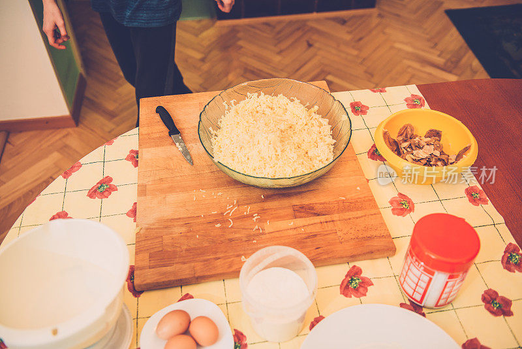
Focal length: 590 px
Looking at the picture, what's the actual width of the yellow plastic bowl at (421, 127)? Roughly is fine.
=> 202 mm
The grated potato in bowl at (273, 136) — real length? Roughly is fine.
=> 238 mm
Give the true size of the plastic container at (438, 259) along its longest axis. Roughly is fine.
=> 146 mm
